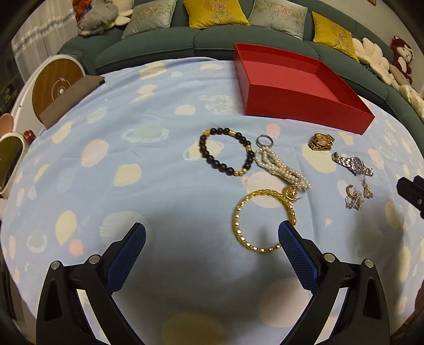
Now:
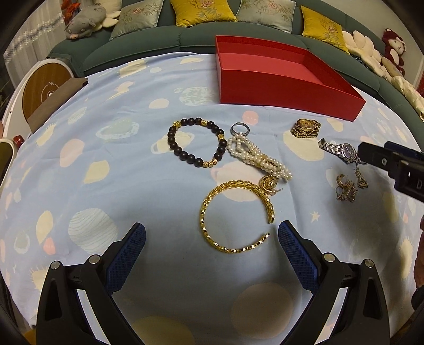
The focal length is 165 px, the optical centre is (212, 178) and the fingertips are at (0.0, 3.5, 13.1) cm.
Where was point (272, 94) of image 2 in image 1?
[292, 108]
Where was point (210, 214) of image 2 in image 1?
[243, 218]
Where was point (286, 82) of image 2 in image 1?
[306, 98]
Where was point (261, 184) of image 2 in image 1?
[284, 193]
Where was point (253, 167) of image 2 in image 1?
[277, 177]
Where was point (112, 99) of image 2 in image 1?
[137, 102]
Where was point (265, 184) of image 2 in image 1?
[287, 193]
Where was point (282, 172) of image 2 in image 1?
[302, 183]
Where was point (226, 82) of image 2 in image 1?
[253, 95]
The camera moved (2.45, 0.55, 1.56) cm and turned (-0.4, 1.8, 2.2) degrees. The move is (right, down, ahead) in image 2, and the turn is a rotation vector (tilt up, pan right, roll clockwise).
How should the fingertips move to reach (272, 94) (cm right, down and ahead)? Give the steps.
Match in image 1: (292, 108)
Lens distortion: too large to triangulate
Depth ≈ 17.7 cm
Right of the camera ≈ 7.4 cm
Down from the camera ≈ -10.5 cm
Offset = (right, down, depth) - fingertips = (7.4, -10.5, 17.7) - (0.0, 3.5, 13.1) = (7.4, -14.0, 4.6) cm
If I closed now, would that point be between the fingertips? no
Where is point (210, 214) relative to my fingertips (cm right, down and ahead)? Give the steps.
Match in image 1: (243, 218)
Lens distortion: small
Without the rotation = (243, 218) rotated by (0.4, -1.8, -2.2) degrees = (239, 215)
Shift in x = 239 - 210 = 29 px
Pixels from centre = 239 - 212 = 27 px
Depth = (focal length · move right - pixels from centre · move ahead) / shift = (165 · 2.45 - 27 · 1.56) / 29 = (404.25 - 42.12) / 29 = 362.13 / 29 = 12.5 cm
Right of the camera = (x - centre x) · depth / focal length = (210 - 212) · 12.5 / 165 = -0.2 cm
Down from the camera = (y - centre y) · depth / focal length = (214 - 178) · 12.5 / 165 = 2.7 cm
Offset = (right, down, depth) - fingertips = (-0.2, 2.7, 12.5) - (0.0, 3.5, 13.1) = (-0.2, -0.8, -0.6) cm
If I closed now, would that point be between the fingertips? yes
